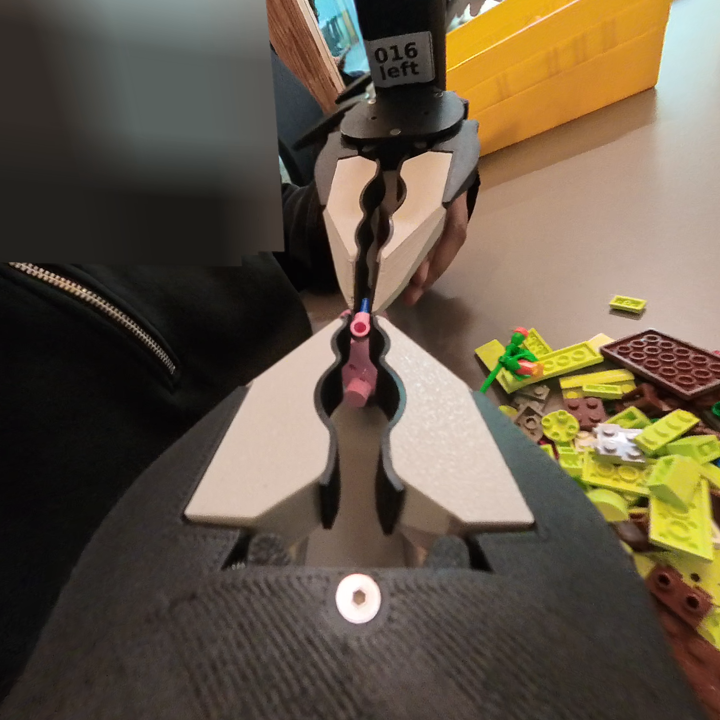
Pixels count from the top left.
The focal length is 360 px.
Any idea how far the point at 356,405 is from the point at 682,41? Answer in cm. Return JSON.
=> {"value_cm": 54.0}
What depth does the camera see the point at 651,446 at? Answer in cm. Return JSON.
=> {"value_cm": 14.4}
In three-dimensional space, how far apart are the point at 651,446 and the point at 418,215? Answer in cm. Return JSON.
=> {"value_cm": 13.8}
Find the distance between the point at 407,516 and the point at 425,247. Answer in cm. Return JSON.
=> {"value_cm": 13.0}
